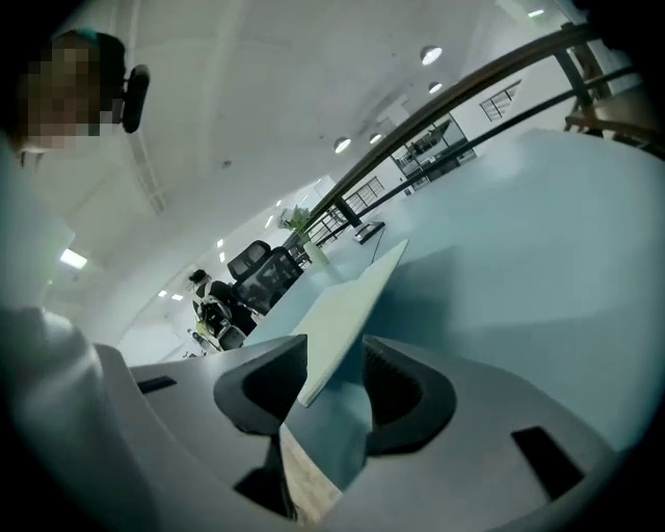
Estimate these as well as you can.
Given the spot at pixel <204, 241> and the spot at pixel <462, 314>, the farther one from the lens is the spot at pixel <204, 241>.
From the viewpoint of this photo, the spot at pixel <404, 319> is 18.3 cm away.
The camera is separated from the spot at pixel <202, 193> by 244.1 cm.
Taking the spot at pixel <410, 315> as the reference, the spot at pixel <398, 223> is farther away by 27.2 cm.
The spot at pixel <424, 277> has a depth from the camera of 21.1 cm.
